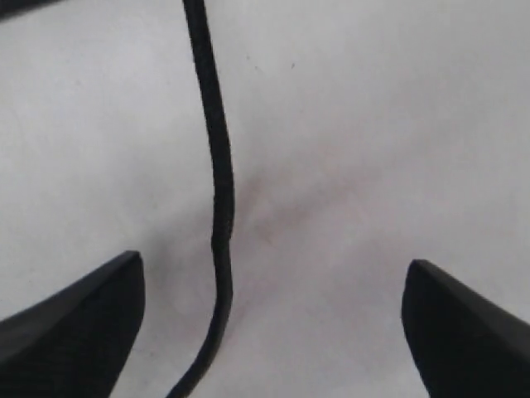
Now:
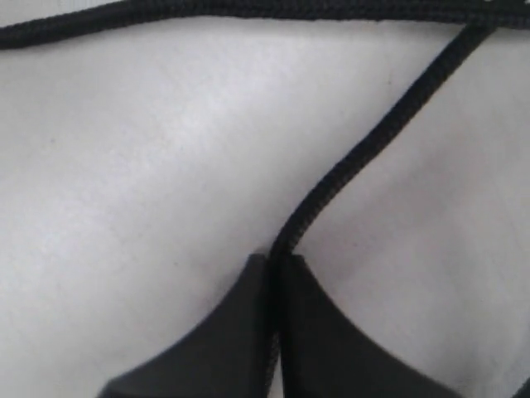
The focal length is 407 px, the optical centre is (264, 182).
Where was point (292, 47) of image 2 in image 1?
out of view
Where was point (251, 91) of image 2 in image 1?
out of view
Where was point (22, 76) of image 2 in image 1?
out of view
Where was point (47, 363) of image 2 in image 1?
out of view
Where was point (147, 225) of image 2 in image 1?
out of view
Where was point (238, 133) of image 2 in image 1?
out of view
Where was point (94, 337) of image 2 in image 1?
out of view
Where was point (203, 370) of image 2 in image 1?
on the gripper
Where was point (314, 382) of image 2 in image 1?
on the gripper
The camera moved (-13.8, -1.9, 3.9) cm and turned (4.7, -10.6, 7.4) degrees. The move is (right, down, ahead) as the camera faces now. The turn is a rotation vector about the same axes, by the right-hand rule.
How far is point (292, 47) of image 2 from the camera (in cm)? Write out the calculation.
Match in image 1: out of view, so can't triangulate
Estimated depth ≈ 12.2 cm
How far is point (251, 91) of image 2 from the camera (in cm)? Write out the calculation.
Match in image 1: out of view, so can't triangulate
Estimated depth ≈ 12.4 cm
